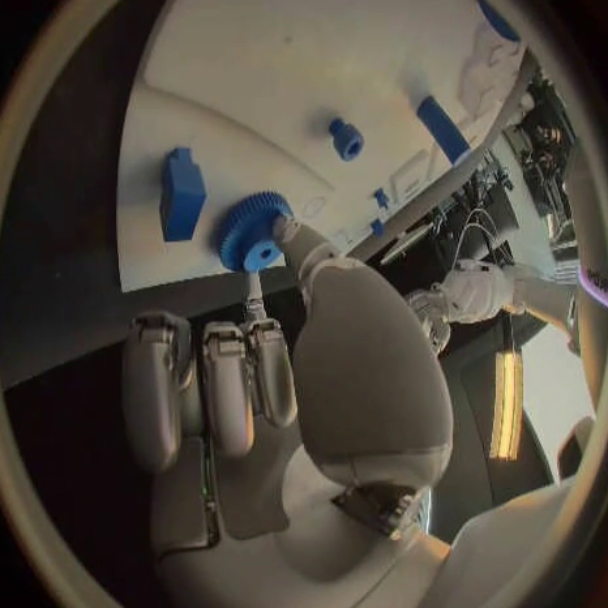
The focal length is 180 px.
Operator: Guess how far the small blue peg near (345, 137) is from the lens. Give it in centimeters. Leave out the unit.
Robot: 7.9
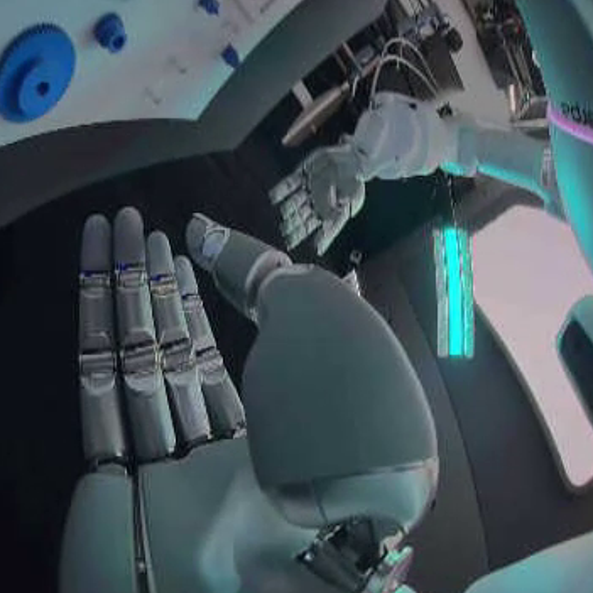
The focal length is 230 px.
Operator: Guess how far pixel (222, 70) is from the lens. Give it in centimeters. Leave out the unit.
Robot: 27.1
